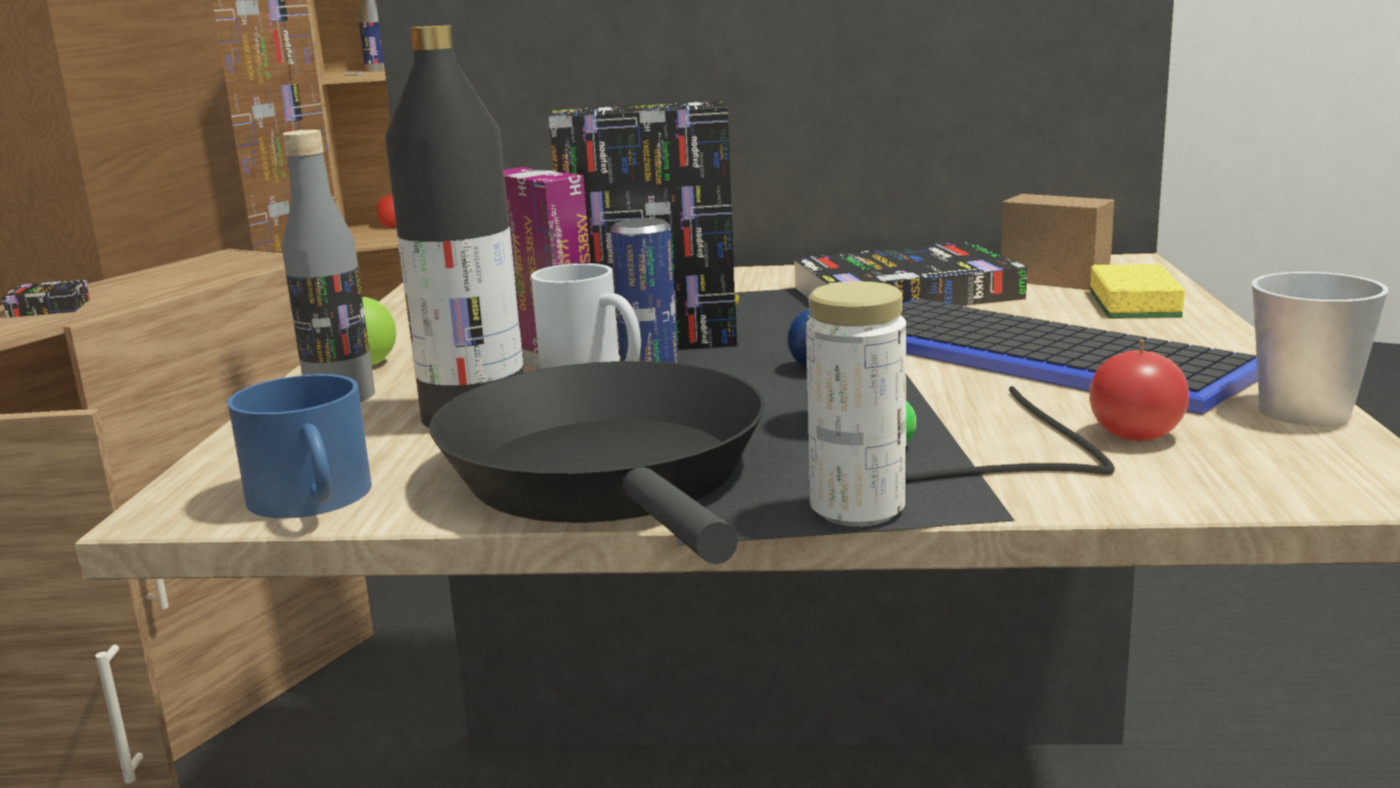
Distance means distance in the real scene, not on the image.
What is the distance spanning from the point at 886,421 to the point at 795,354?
1.073ft

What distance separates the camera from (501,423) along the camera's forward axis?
95.6 cm

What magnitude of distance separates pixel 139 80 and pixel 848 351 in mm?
1940

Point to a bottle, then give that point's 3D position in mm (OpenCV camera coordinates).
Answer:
[451,228], at (-189, -126, 943)

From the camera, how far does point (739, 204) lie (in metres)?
1.531

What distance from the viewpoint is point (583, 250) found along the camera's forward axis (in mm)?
1107

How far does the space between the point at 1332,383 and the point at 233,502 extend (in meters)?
0.795

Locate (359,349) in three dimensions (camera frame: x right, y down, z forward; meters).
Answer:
(-0.295, -0.039, 1.073)

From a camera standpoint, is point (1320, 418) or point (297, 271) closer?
point (1320, 418)

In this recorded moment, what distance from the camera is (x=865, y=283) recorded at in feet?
2.571

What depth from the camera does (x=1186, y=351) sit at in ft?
3.433

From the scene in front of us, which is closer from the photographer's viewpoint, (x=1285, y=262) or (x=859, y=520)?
(x=859, y=520)

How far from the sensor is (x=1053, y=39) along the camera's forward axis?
4.737 ft

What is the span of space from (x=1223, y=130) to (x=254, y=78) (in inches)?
107.29

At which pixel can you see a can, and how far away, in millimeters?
[645, 286], 1083 millimeters

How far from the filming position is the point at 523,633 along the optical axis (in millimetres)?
1746

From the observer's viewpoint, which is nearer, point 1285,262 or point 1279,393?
point 1279,393

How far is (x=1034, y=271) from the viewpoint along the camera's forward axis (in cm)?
135.5

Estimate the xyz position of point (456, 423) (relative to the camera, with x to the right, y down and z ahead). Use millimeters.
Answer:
(-180, 22, 915)
